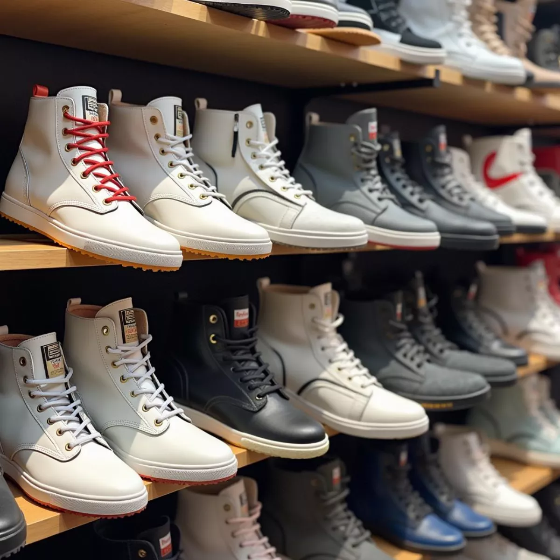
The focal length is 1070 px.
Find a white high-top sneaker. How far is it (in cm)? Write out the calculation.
Position in the image: (136, 397)
Edges: (69, 301), (196, 482)
Size in pixels = sqrt((196 - 69)^2 + (482 - 301)^2) = 221 px
Actual size ≈ 25.0 cm
Distance from the camera = focal length * actual size / size in pixels = 1070 * 25.0 / 221 = 121.0 cm
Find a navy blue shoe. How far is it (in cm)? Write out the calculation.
Position in the image: (397, 503)
Edges: (359, 456), (440, 553)
Size in pixels = sqrt((440 - 359)^2 + (553 - 456)^2) = 126 px
Actual size ≈ 19.2 cm
Distance from the camera = focal length * actual size / size in pixels = 1070 * 19.2 / 126 = 163.0 cm
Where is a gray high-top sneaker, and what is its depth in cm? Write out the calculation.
Position in the image: (405, 356)
Edges: (341, 305), (468, 407)
Size in pixels = sqrt((468 - 341)^2 + (407 - 305)^2) = 163 px
Actual size ≈ 23.9 cm
Distance from the camera = focal length * actual size / size in pixels = 1070 * 23.9 / 163 = 156.9 cm
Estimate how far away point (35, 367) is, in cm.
115.3
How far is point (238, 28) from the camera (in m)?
1.212
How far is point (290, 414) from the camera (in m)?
1.305
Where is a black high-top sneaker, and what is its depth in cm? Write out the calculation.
Position in the image: (234, 382)
Edges: (175, 304), (296, 457)
Size in pixels = sqrt((296 - 175)^2 + (457 - 304)^2) = 195 px
Actual size ≈ 24.1 cm
Distance from the camera = focal length * actual size / size in pixels = 1070 * 24.1 / 195 = 132.2 cm
